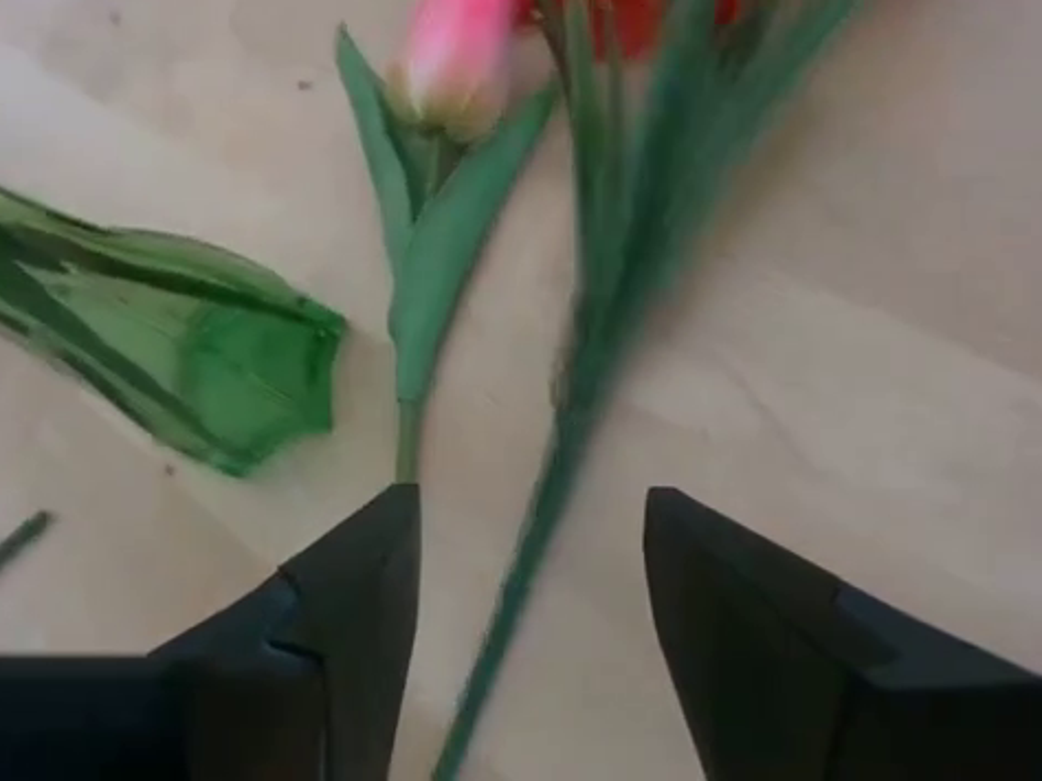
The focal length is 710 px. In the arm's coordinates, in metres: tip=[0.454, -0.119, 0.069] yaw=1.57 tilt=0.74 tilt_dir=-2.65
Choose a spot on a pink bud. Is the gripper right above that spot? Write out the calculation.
Pink bud: pixel (458, 58)
Going straight down, the gripper lands at: (638, 544)
Gap right in the picture: about -0.032 m
Gap up in the picture: about 0.123 m
Picture right, in the arm's axes = (cos(yaw), sin(yaw)) = (cos(1.57), sin(1.57)) = (0.001, 1.000)
Picture up, in the arm's axes = (-sin(yaw), cos(yaw)) = (-1.000, 0.001)
Move = gap right * picture right + gap up * picture up = -0.032 * (0.001, 1.000) + 0.123 * (-1.000, 0.001) = (-0.123, -0.032) m
Goal = tip + move = (0.454, -0.119) + (-0.123, -0.032) = (0.331, -0.151) m
Distance to move = sqrt((-0.123)^2 + (-0.032)^2) = 0.127 m
Lined up (within 0.02 m)? 0.127 >= 0.02, so no
